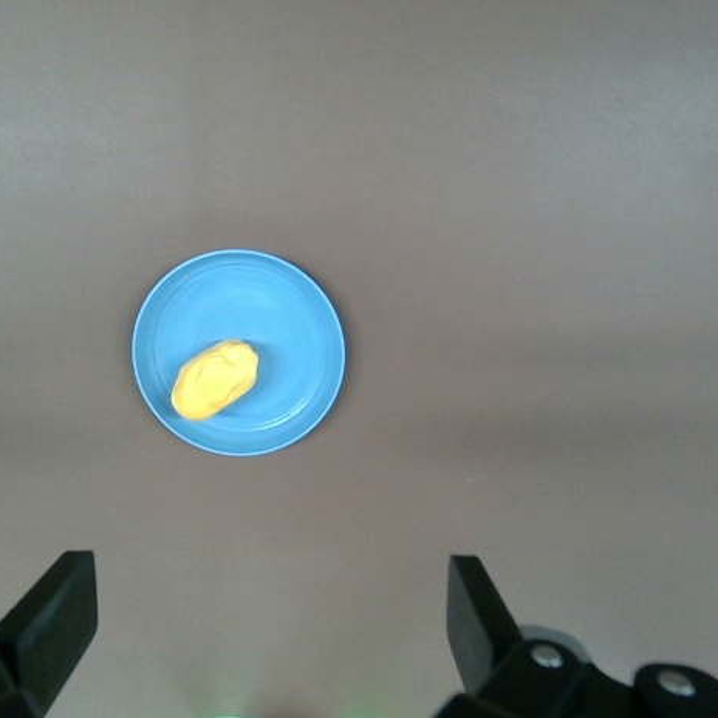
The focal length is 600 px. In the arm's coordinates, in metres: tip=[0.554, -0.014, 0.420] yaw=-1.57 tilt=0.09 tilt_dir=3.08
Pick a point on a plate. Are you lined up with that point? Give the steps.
Plate: pixel (229, 293)
Where the gripper would land: (304, 323)
Offset right in the picture ≈ -0.070 m
Offset up in the picture ≈ 0.029 m
Picture right, in the arm's axes = (cos(yaw), sin(yaw)) = (cos(-1.57), sin(-1.57)) = (0.001, -1.000)
Picture up, in the arm's axes = (-sin(yaw), cos(yaw)) = (1.000, 0.001)
Move = offset right × picture right + offset up × picture up = -0.070 × (0.001, -1.000) + 0.029 × (1.000, 0.001) = (0.029, 0.070) m
Target = tip + move = (0.554, -0.014) + (0.029, 0.070) = (0.583, 0.056) m
Length of the move = √(0.029² + 0.070²) = 0.076 m
Lined up (within 0.02 m)? 0.076 ≥ 0.02, so no
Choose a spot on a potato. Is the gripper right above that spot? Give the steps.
Potato: pixel (215, 378)
Where the gripper would land: (304, 323)
Offset right in the picture ≈ -0.078 m
Offset up in the picture ≈ -0.041 m
Picture right, in the arm's axes = (cos(yaw), sin(yaw)) = (cos(-1.57), sin(-1.57)) = (0.001, -1.000)
Picture up, in the arm's axes = (-sin(yaw), cos(yaw)) = (1.000, 0.001)
Move = offset right × picture right + offset up × picture up = -0.078 × (0.001, -1.000) + (-0.041) × (1.000, 0.001) = (-0.041, 0.078) m
Target = tip + move = (0.554, -0.014) + (-0.041, 0.078) = (0.513, 0.064) m
Length of the move = √((-0.041)² + 0.078²) = 0.088 m
Lined up (within 0.02 m)? 0.088 ≥ 0.02, so no
